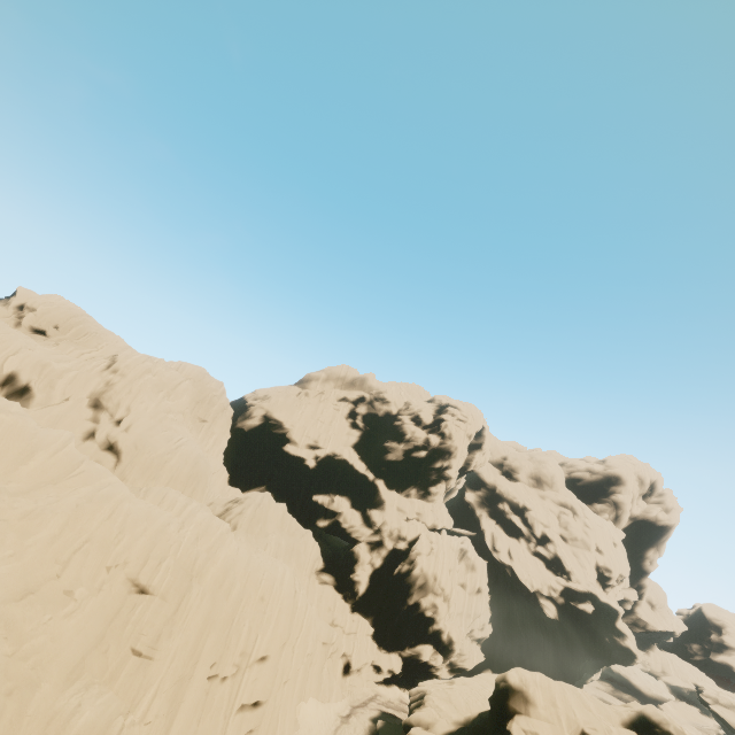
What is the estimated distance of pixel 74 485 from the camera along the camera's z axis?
843 inches

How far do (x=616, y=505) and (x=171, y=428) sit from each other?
3416 inches

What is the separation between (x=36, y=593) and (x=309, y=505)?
3731 centimetres

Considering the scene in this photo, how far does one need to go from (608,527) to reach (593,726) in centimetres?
5519

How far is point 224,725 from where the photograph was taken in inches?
930

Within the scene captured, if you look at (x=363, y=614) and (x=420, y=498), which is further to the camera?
(x=420, y=498)

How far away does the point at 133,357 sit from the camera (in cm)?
3969

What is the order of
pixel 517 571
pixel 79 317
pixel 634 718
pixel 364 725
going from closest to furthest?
pixel 634 718, pixel 364 725, pixel 79 317, pixel 517 571

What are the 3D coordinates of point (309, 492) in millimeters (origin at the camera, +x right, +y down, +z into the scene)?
(-8157, 17525, 51688)

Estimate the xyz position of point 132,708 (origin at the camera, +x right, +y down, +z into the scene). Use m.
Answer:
(-10.84, 15.72, 16.97)

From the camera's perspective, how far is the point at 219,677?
971 inches

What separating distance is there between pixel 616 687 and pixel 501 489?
148 ft

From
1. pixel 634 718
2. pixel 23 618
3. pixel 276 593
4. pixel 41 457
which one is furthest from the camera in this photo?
pixel 276 593

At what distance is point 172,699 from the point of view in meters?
19.6

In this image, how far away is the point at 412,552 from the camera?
44969mm

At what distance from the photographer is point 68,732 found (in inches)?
549

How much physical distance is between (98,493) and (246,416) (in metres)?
34.4

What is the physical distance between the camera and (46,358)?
32562 millimetres

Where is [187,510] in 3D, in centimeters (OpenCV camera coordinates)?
(-1390, 1106, 2842)

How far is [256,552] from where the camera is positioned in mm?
33250

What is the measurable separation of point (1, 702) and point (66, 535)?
7992mm

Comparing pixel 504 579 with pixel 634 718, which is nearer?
pixel 634 718

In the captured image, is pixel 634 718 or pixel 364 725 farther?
pixel 364 725
